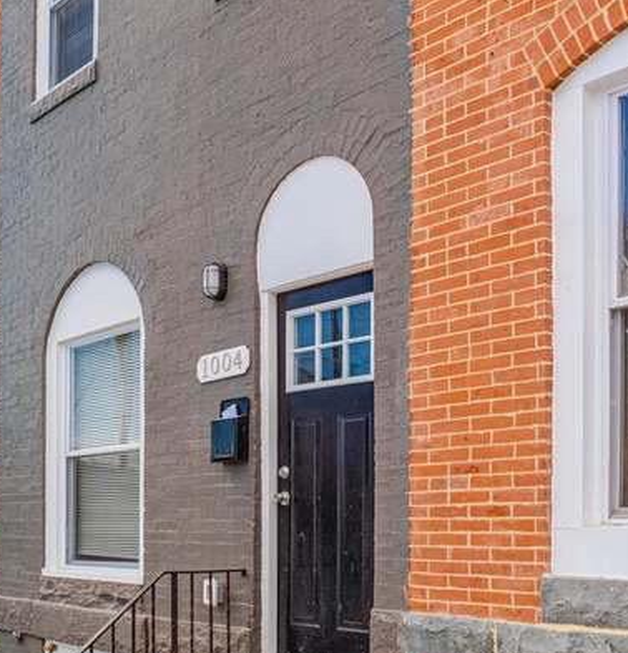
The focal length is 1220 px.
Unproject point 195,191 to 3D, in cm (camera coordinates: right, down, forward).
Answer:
(-71, -80, 728)

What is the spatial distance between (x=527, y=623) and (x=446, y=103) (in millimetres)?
2300

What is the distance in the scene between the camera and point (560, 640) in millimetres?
4733

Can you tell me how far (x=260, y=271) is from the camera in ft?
21.9

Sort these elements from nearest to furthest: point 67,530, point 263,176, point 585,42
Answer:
point 585,42 → point 263,176 → point 67,530

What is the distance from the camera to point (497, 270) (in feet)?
17.1

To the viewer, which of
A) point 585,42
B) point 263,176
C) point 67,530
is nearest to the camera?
point 585,42

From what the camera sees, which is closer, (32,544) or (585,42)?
(585,42)

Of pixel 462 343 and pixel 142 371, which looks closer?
pixel 462 343

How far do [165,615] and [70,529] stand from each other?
167 cm

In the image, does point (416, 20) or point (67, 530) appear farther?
point (67, 530)

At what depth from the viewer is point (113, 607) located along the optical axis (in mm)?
7702

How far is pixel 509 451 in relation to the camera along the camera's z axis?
508cm

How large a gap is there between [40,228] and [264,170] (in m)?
2.87

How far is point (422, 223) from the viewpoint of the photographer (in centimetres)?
561

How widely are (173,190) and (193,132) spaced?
0.39 m

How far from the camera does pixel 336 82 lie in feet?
20.5

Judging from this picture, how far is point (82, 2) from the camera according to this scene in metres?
8.97

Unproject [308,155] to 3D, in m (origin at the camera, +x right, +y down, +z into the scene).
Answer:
(-0.03, -0.89, 6.39)

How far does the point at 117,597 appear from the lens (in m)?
7.68

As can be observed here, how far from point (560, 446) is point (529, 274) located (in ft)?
2.35

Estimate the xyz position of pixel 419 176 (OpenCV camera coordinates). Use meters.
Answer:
(0.48, -0.68, 5.65)

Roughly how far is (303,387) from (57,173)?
10.8 feet
